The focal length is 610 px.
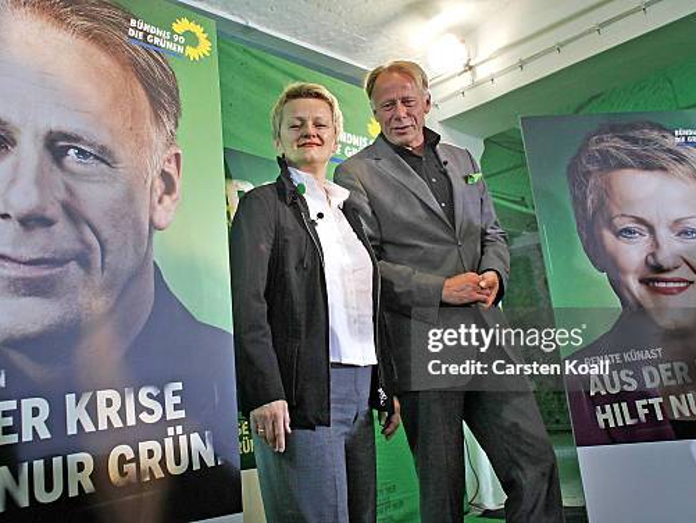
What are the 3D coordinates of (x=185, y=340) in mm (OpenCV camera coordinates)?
(-496, 239, 1851)

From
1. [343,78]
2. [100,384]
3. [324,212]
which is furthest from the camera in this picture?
[343,78]

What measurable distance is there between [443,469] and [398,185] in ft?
3.12

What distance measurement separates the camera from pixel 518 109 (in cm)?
269

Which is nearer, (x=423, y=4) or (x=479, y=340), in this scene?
(x=479, y=340)

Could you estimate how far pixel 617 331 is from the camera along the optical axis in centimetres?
220

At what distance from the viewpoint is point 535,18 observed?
266cm

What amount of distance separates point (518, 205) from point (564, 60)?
0.76 m

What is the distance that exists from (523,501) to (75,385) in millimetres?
1396

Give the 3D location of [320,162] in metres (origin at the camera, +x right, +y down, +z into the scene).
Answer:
(-0.10, -0.35, 2.13)

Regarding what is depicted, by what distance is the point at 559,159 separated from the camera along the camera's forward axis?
2.37 m

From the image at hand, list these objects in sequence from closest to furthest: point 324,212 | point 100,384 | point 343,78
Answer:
point 100,384 < point 324,212 < point 343,78

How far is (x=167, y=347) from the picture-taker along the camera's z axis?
1.81 m

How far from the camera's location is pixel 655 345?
7.19ft

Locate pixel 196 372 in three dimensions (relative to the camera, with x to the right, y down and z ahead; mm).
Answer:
(-461, 336, 1845)

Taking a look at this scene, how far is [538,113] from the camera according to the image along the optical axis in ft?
8.89

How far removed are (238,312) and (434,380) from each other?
0.69m

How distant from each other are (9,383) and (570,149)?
2.05m

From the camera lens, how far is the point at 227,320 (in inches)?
75.4

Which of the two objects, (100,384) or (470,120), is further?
(470,120)

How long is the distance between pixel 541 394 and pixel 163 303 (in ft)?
4.24

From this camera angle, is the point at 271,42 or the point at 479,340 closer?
the point at 479,340

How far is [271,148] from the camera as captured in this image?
83.4 inches
